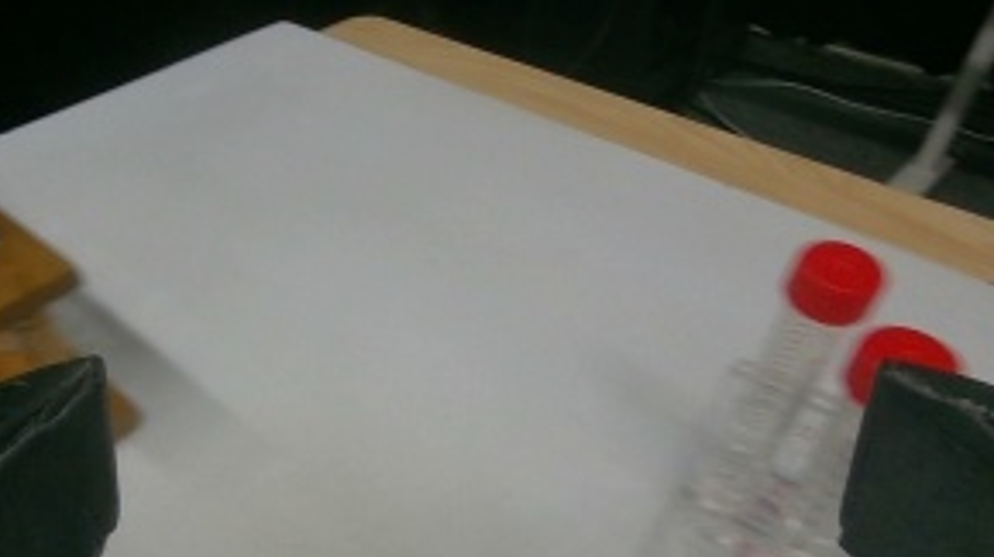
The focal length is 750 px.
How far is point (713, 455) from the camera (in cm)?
29.8
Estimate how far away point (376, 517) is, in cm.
28.2
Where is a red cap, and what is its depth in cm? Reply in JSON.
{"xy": [834, 283], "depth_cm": 17.8}
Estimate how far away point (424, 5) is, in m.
1.548
